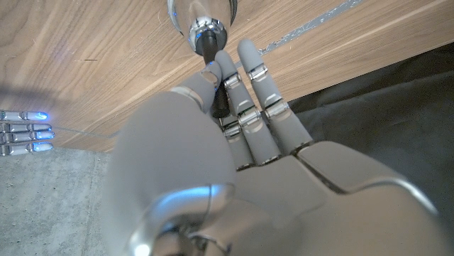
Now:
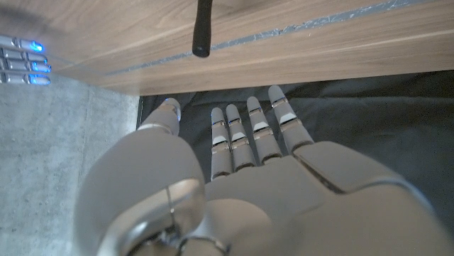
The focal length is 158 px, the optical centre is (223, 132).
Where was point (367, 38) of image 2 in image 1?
[343, 38]
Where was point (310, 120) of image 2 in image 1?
[316, 131]
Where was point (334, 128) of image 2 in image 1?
[343, 131]
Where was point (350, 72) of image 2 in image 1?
[339, 76]
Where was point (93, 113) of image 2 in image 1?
[98, 180]
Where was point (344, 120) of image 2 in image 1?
[350, 121]
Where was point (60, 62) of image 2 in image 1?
[68, 133]
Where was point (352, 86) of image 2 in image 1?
[346, 88]
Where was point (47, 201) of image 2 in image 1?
out of view
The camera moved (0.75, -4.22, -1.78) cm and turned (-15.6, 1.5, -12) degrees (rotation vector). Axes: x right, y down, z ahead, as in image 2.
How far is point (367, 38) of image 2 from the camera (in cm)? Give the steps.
In image 1: (343, 38)
Lens distortion: small, but non-square pixels can throw off triangulation
Estimated depth ≈ 29.2 cm
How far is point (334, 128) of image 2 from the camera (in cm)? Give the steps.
In image 1: (343, 131)
Lens distortion: small
Corrected for the turn = (343, 131) rotated by (15.6, -1.5, 12) degrees = (341, 113)
Shift in y = 113 − 128 = -15 px
Pixels from centre = 113 − 132 = -19 px
Depth = (focal length × move down − pixels from centre × move ahead) / shift = (158 × (-4.22) − (-19) × (-1.78)) / (-15) = (-666.76 − 33.82) / (-15) = -700.58 / (-15) = 46.7 cm
